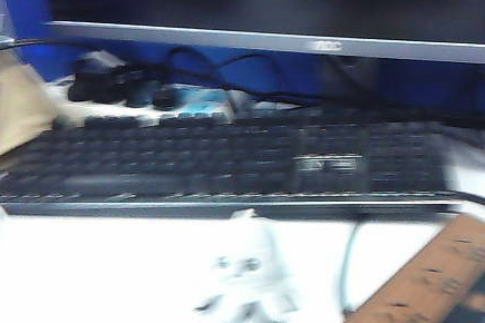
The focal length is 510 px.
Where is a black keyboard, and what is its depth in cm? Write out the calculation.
Position in the image: (293, 164)
Edges: (13, 164), (442, 164)
Apparent span = 442 - 13 = 429 px
Real span ≈ 41.5 cm
Depth = focal length · real span / apparent span = 510 · 41.5 / 429 = 49.3 cm
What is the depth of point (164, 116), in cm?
55.1
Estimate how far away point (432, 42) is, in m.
0.431
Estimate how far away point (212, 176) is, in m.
0.463
